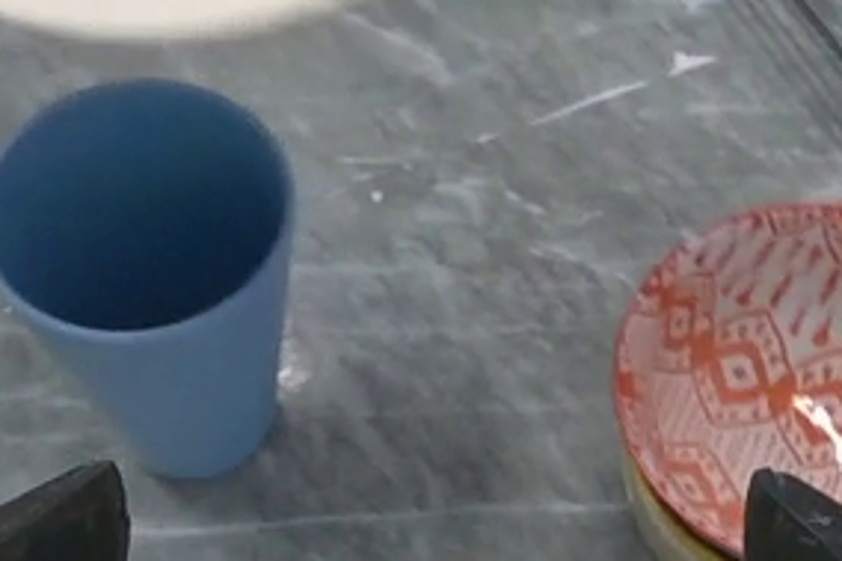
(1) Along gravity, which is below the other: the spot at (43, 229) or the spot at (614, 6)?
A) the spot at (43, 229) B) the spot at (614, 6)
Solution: B) the spot at (614, 6)
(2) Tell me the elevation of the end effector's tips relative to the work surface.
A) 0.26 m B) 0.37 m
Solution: A) 0.26 m
